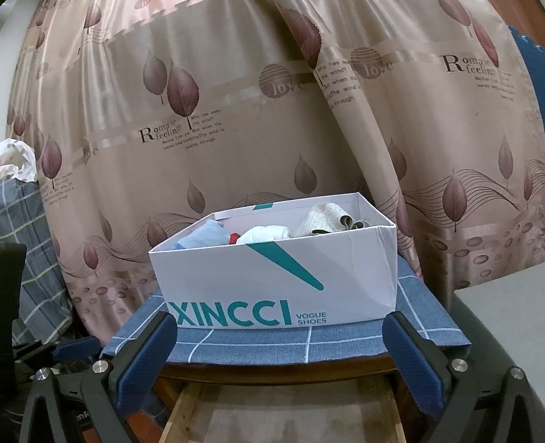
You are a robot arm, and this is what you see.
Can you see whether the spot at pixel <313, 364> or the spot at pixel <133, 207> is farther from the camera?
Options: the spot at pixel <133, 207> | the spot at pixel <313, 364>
the spot at pixel <133, 207>
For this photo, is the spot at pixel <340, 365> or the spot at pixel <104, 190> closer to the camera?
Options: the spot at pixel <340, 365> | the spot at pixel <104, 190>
the spot at pixel <340, 365>
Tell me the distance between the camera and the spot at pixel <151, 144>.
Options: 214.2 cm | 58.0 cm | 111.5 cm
58.0 cm
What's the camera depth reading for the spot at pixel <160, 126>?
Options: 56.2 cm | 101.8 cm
56.2 cm
